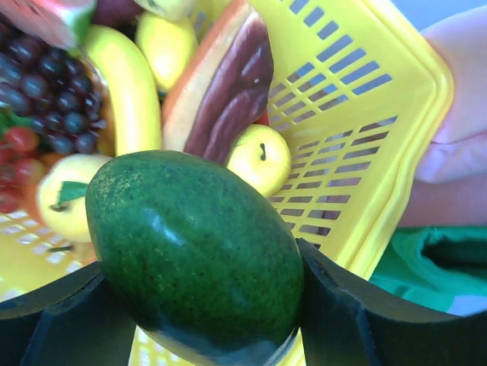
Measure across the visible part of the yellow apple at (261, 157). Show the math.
Actual size ~ 6.5 cm
Opposite edges: (238, 139), (287, 177)
Size in pixels = sqrt((287 - 238)**2 + (177 - 139)**2) = 62 px
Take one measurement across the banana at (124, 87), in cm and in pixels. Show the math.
Actual size ~ 3.7 cm
Opposite edges: (109, 92), (153, 78)
Size in pixels = sqrt((153 - 109)**2 + (92 - 78)**2) = 46 px
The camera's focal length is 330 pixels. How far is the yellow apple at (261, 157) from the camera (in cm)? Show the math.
Depth = focal length * actual size / size in pixels = 330 * 6.5 / 62 = 34.6 cm
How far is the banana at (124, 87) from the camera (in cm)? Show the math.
Depth = focal length * actual size / size in pixels = 330 * 3.7 / 46 = 26.5 cm
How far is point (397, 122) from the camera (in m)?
0.267
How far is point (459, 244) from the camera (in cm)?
18.5
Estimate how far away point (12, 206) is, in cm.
30.8
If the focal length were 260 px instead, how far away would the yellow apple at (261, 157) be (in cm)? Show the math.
Depth = focal length * actual size / size in pixels = 260 * 6.5 / 62 = 27.3 cm
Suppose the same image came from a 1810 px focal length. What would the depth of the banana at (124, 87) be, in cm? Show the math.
Depth = focal length * actual size / size in pixels = 1810 * 3.7 / 46 = 145.6 cm
